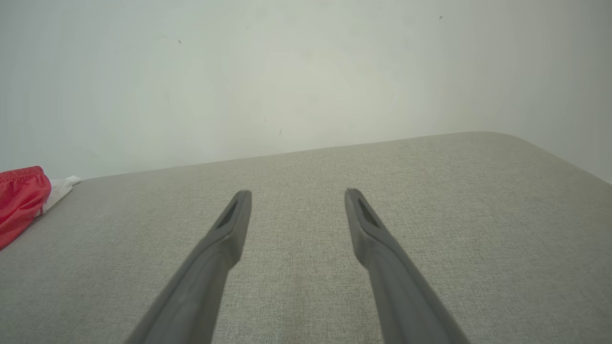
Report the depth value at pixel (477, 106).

approx. 55.6 cm

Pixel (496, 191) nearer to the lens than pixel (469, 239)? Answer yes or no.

no

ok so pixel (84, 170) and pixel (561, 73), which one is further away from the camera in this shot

pixel (84, 170)

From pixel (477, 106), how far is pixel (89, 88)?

approx. 99.3 cm

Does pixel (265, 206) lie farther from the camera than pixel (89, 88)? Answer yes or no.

no

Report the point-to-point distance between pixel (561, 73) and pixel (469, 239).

approx. 60.4 cm

